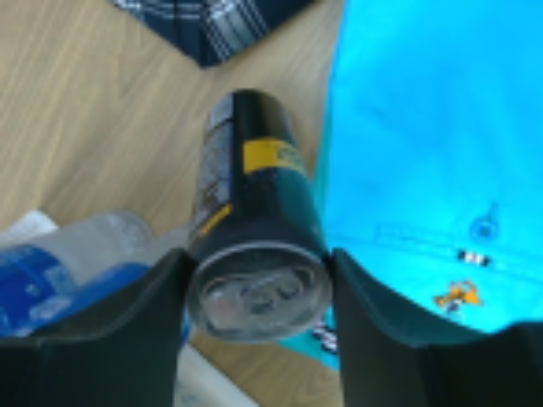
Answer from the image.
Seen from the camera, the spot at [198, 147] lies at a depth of 0.288 metres.
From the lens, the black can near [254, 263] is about 0.127 metres away.
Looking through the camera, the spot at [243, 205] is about 0.138 metres away.
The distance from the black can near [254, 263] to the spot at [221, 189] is 0.038 metres.
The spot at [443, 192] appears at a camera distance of 0.231 metres.
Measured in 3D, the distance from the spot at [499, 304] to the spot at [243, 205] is 0.199 metres.
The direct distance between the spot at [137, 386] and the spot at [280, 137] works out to 0.127 metres.
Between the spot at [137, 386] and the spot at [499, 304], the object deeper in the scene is the spot at [499, 304].
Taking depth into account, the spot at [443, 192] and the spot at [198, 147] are 0.176 metres apart.
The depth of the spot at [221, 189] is 0.151 metres.
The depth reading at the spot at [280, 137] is 0.183 metres.
